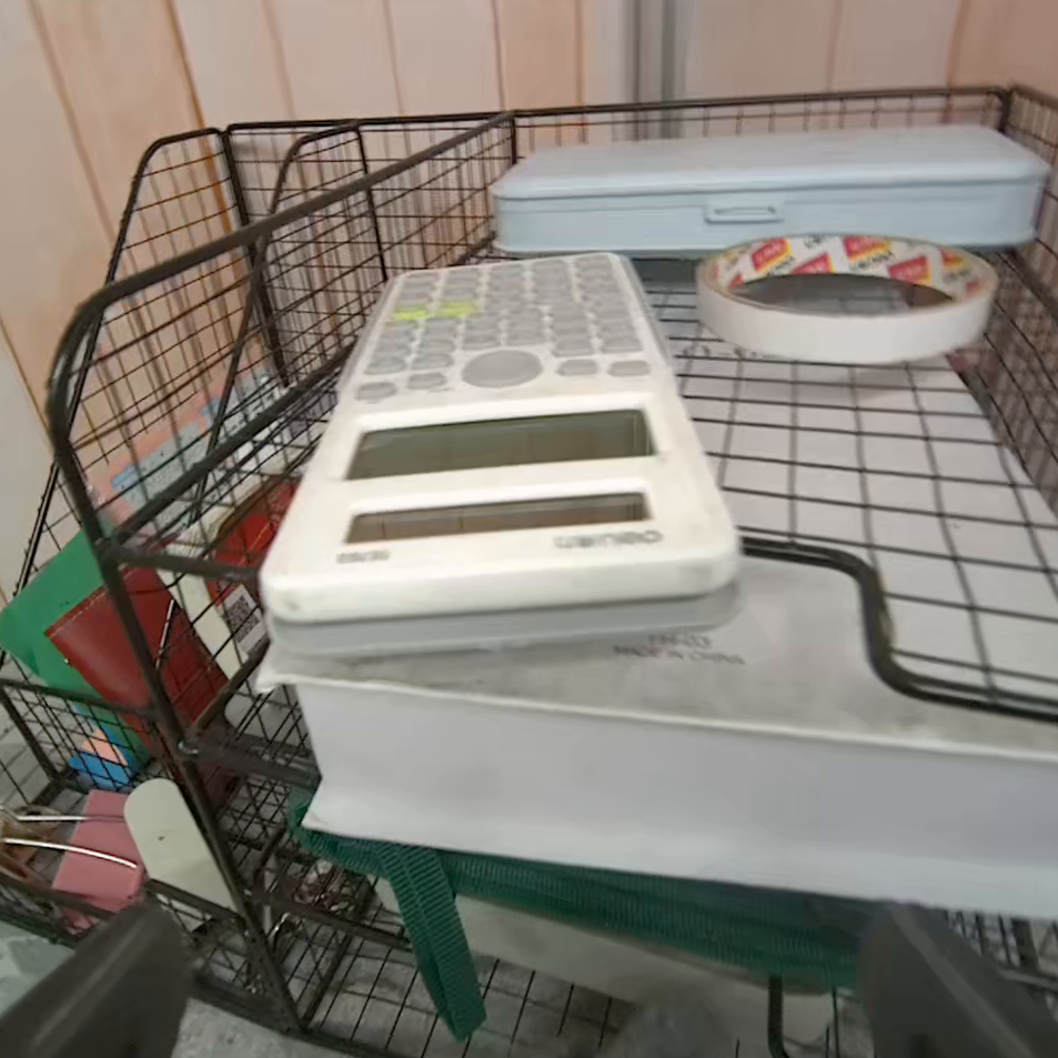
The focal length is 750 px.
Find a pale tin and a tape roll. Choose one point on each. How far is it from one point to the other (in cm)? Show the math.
Pale tin: at (772, 187), depth ≈ 27.6 cm
Tape roll: at (844, 323), depth ≈ 20.1 cm
Difference across the image ≈ 6.6 cm
Depth difference = 27.6 - 20.1 = 7.5 cm
Distance = √(difference across the image² + depth difference²) = √(6.6² + 7.5²) = 10.0 cm
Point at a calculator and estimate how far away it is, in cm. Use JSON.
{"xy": [507, 437], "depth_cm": 15.3}
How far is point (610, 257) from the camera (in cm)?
23.7
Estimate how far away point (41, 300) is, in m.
0.428
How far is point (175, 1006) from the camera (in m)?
0.095
